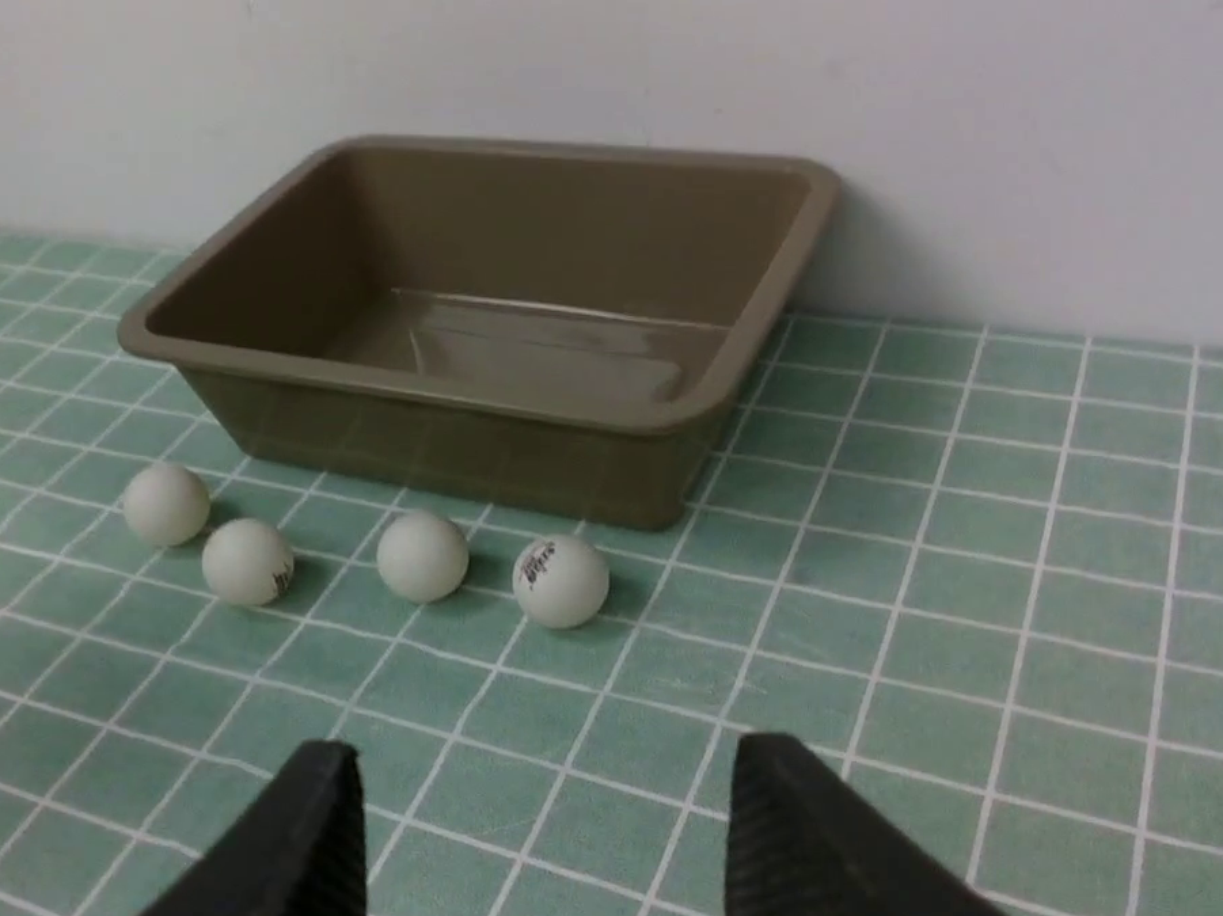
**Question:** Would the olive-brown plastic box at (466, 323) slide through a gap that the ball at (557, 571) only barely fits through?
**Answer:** no

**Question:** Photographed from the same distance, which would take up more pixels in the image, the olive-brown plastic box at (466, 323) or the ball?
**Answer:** the olive-brown plastic box

